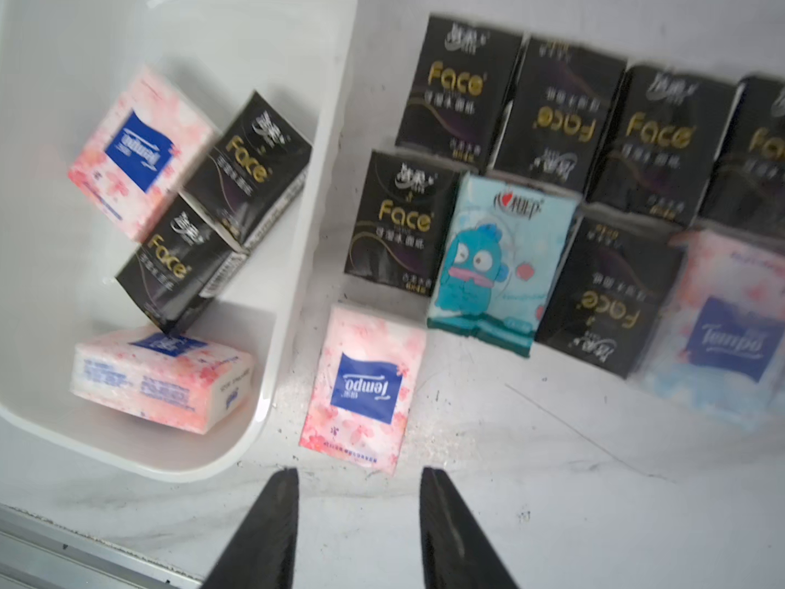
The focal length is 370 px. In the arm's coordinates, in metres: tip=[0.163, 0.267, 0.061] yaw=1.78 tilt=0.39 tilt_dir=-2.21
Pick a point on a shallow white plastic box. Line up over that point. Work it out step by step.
Shallow white plastic box: at (239, 21)
Spot straight below the gripper: (392, 407)
Offset right in the image ≈ -0.083 m
Offset up in the image ≈ 0.147 m
Image right, in the arm's axes = (cos(yaw), sin(yaw)) = (cos(1.78), sin(1.78)) = (-0.208, 0.978)
Image up, in the arm's axes = (-sin(yaw), cos(yaw)) = (-0.978, -0.208)
Move = offset right * image right + offset up * image up = -0.083 * (-0.208, 0.978) + 0.147 * (-0.978, -0.208) = (-0.127, -0.112) m
Goal = tip + move = (0.163, 0.267) + (-0.127, -0.112) = (0.036, 0.155) m
Length of the move = sqrt((-0.127)^2 + (-0.112)^2) = 0.169 m
Lined up already (within 0.02 m)? 0.169 >= 0.02, so no
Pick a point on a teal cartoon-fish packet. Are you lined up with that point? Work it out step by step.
Teal cartoon-fish packet: at (510, 226)
Spot straight below the gripper: (392, 407)
Offset right in the image ≈ 0.038 m
Offset up in the image ≈ 0.062 m
Image right, in the arm's axes = (cos(yaw), sin(yaw)) = (cos(1.78), sin(1.78)) = (-0.208, 0.978)
Image up, in the arm's axes = (-sin(yaw), cos(yaw)) = (-0.978, -0.208)
Move = offset right * image right + offset up * image up = 0.038 * (-0.208, 0.978) + 0.062 * (-0.978, -0.208) = (-0.069, 0.024) m
Goal = tip + move = (0.163, 0.267) + (-0.069, 0.024) = (0.094, 0.291) m
Length of the move = sqrt((-0.069)^2 + 0.024^2) = 0.073 m
Lined up (within 0.02 m)? 0.073 >= 0.02, so no
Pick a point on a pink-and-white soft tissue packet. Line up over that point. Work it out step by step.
Pink-and-white soft tissue packet: at (370, 350)
Spot straight below the gripper: (392, 407)
Offset right in the image ≈ -0.011 m
Offset up in the image ≈ 0.018 m
Image right, in the arm's axes = (cos(yaw), sin(yaw)) = (cos(1.78), sin(1.78)) = (-0.208, 0.978)
Image up, in the arm's axes = (-sin(yaw), cos(yaw)) = (-0.978, -0.208)
Move = offset right * image right + offset up * image up = -0.011 * (-0.208, 0.978) + 0.018 * (-0.978, -0.208) = (-0.015, -0.015) m
Goal = tip + move = (0.163, 0.267) + (-0.015, -0.015) = (0.148, 0.252) m
Length of the move = sqrt((-0.015)^2 + (-0.015)^2) = 0.021 m
Lined up already (within 0.02 m)? 0.021 >= 0.02, so no
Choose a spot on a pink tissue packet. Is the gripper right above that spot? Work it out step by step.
Pink tissue packet: at (137, 160)
Spot straight below the gripper: (392, 407)
Offset right in the image ≈ -0.121 m
Offset up in the image ≈ 0.086 m
Image right, in the arm's axes = (cos(yaw), sin(yaw)) = (cos(1.78), sin(1.78)) = (-0.208, 0.978)
Image up, in the arm's axes = (-sin(yaw), cos(yaw)) = (-0.978, -0.208)
Move = offset right * image right + offset up * image up = -0.121 * (-0.208, 0.978) + 0.086 * (-0.978, -0.208) = (-0.059, -0.136) m
Goal = tip + move = (0.163, 0.267) + (-0.059, -0.136) = (0.104, 0.131) m
Length of the move = sqrt((-0.059)^2 + (-0.136)^2) = 0.148 m
Lined up (within 0.02 m)? 0.148 >= 0.02, so no
